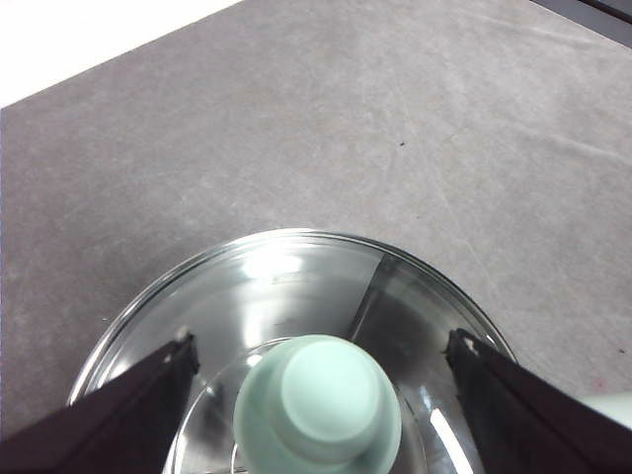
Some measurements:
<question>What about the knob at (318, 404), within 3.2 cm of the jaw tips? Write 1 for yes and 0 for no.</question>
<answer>1</answer>
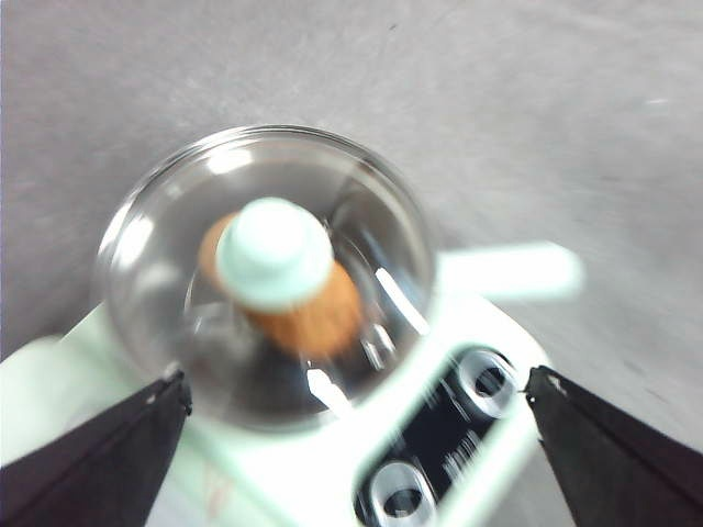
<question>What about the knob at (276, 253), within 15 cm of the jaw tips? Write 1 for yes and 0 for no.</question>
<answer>1</answer>
